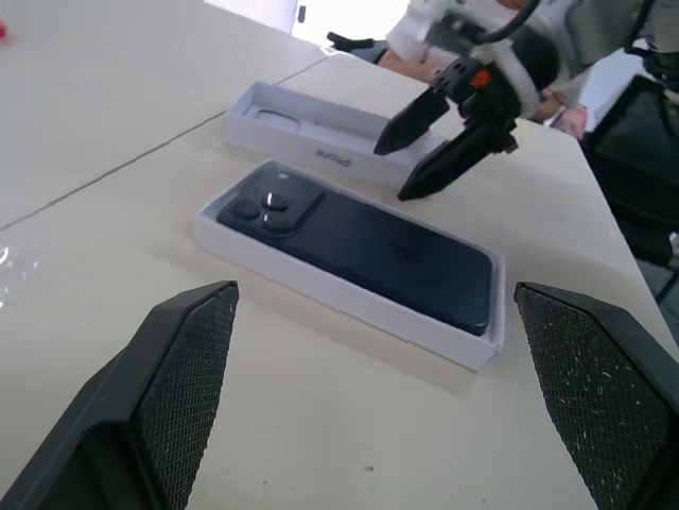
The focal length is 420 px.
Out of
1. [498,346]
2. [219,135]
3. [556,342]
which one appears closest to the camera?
[556,342]

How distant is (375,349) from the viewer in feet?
0.71

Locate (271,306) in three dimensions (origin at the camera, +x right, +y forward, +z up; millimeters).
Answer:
(-36, 218, -26)

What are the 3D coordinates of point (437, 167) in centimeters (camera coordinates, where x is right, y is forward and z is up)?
(7.2, 30.5, 6.6)

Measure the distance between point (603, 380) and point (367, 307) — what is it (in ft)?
0.49

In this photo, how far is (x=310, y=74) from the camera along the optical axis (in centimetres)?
53.1

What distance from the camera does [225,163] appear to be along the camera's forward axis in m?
0.32

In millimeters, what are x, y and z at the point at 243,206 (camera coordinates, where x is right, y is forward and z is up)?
(-52, 227, 28)

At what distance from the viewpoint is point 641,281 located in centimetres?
34.6

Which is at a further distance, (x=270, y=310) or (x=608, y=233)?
(x=608, y=233)

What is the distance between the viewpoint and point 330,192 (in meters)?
0.27

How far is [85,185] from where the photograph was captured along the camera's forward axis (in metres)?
0.26

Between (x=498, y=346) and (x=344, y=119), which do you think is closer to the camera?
(x=498, y=346)

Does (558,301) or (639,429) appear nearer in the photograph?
(639,429)

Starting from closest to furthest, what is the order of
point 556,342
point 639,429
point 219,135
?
point 639,429, point 556,342, point 219,135

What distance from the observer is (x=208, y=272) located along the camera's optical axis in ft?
0.74

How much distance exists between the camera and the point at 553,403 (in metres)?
0.09

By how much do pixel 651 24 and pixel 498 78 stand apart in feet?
0.34

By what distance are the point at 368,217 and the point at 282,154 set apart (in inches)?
4.73

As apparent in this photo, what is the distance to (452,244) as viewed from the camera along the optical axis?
0.26 meters

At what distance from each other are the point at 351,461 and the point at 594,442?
113mm

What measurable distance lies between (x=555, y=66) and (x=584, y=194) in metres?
0.22
